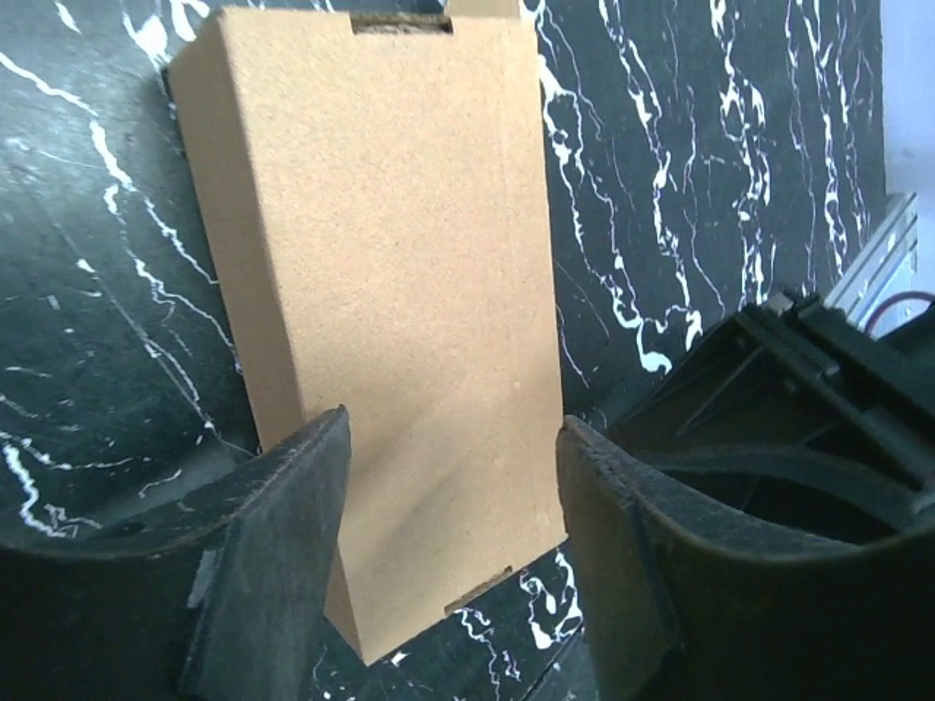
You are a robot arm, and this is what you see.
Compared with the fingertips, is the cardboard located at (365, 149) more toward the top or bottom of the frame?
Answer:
The cardboard located at (365, 149) is closer to the top edge than the fingertips.
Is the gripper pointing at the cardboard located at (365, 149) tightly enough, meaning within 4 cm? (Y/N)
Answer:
N
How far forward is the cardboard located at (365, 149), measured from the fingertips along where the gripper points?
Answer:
Something like 51 mm.
